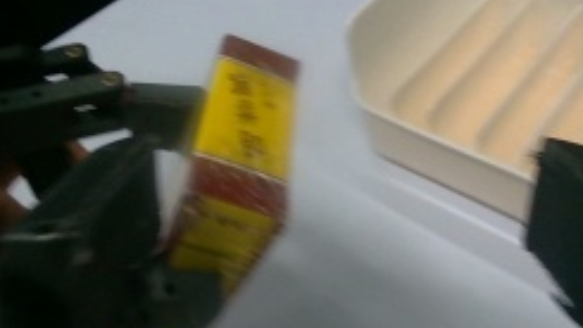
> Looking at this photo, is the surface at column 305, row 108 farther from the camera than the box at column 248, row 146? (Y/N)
Y.
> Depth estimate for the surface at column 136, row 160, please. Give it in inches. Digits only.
3.5
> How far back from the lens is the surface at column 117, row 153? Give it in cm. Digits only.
9.0
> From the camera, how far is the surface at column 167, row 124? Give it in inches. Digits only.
6.7
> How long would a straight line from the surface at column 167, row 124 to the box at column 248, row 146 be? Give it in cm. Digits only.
6.4
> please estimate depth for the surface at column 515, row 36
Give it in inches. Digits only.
12.4
